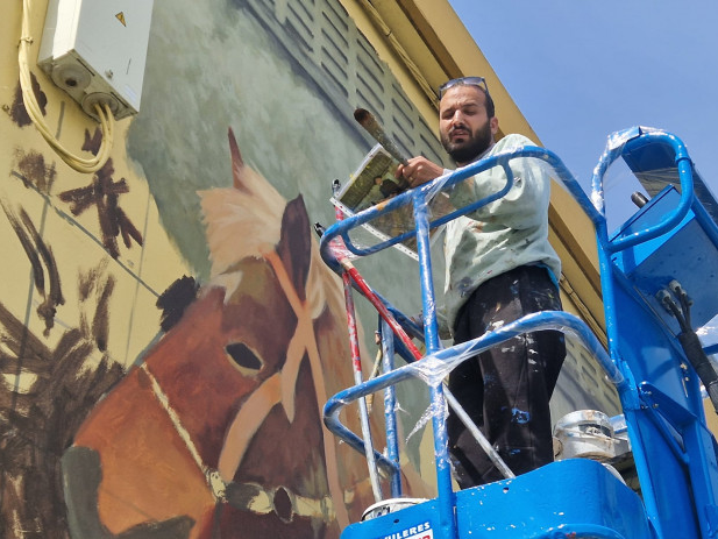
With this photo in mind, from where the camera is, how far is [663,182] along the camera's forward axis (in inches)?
148

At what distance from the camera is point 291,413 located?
4.77m

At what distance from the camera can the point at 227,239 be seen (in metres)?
4.68

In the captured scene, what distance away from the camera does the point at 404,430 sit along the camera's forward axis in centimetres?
592

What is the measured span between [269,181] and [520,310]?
7.03ft

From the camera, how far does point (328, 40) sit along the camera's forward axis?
21.6 ft

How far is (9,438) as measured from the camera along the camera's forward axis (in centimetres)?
318

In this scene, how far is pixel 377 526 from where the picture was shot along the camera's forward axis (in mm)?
2810

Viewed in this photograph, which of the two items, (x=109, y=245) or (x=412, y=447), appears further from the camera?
(x=412, y=447)

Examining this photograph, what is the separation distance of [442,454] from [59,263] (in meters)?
1.58

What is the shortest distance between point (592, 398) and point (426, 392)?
3.68 m

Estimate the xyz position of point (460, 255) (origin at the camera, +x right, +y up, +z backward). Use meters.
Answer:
(0.36, 0.05, -3.72)

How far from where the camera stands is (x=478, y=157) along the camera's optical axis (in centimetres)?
393

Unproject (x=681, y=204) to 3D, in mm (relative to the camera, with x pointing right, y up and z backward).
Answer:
(1018, 206, -3262)

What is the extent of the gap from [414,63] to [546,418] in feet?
16.4

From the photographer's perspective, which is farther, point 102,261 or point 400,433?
point 400,433

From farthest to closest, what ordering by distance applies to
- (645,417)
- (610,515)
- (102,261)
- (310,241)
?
(310,241) > (102,261) > (645,417) > (610,515)

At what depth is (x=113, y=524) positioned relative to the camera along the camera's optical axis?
11.4 ft

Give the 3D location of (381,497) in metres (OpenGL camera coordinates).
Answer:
(0.07, -0.68, -3.09)

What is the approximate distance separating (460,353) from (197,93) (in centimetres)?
242

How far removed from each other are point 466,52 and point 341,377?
12.8 feet

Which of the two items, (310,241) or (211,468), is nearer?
(211,468)

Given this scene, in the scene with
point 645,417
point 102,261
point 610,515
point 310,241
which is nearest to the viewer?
point 610,515
